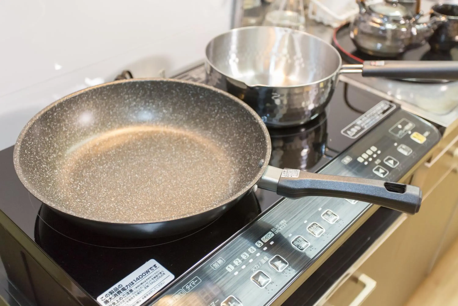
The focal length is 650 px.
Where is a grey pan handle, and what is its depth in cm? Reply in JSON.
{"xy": [342, 188], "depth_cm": 70.8}
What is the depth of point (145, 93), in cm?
90.9
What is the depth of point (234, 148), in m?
0.87
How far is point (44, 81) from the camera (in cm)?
88.3
